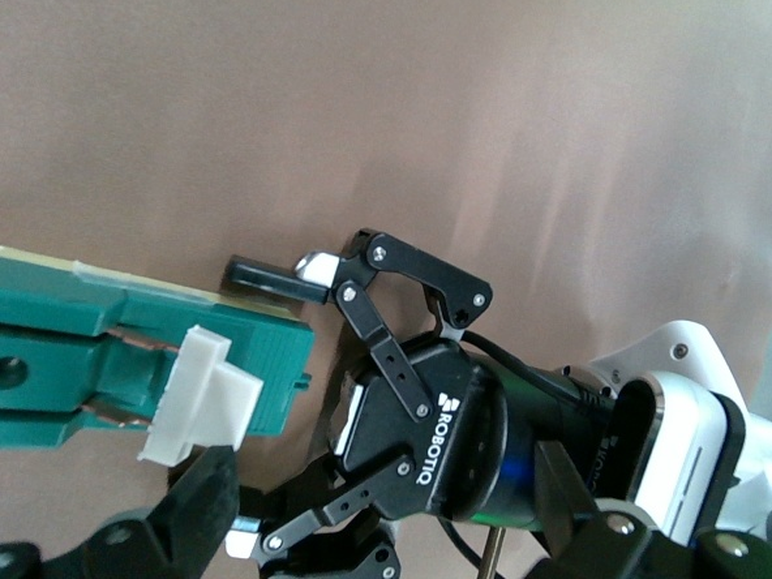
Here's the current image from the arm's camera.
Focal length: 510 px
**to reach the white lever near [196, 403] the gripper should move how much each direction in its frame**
5.3 centimeters to the left; 2.3 centimeters up; 1.8 centimeters back

